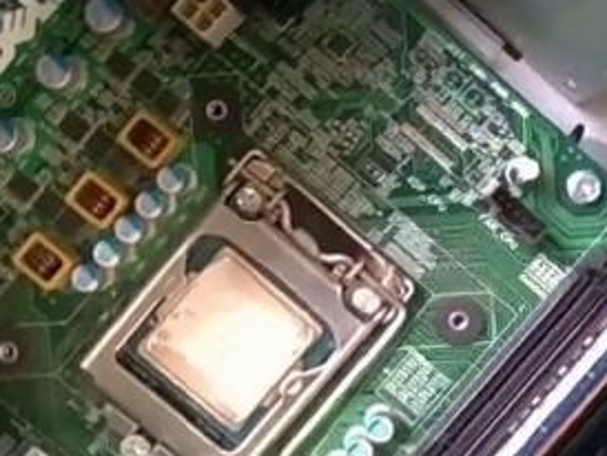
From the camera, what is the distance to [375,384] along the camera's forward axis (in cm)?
20.8

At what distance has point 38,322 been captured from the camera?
0.21 metres

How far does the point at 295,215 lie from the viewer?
20.6cm

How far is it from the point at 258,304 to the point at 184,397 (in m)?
0.03

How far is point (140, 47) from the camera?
21.1cm

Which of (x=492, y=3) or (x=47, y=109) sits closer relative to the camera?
(x=492, y=3)

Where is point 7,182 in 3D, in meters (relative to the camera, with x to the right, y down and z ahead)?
(-0.067, -0.010, 0.215)

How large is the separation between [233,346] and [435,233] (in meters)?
0.05

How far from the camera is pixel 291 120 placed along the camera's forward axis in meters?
0.21

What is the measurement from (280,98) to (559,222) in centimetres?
7.2

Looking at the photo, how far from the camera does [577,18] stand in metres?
0.16

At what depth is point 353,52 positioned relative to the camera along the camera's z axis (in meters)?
0.21

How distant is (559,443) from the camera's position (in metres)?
0.18

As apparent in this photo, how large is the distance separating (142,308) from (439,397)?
0.237 ft

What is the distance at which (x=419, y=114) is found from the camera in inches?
8.09

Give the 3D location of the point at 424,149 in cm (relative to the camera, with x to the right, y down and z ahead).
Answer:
(2.9, -1.8, 20.6)

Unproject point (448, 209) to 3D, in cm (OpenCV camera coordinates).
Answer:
(3.4, -0.4, 20.5)

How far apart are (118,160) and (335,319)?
0.205 feet

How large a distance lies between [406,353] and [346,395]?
1.7 centimetres

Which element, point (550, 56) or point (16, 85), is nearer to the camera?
point (550, 56)
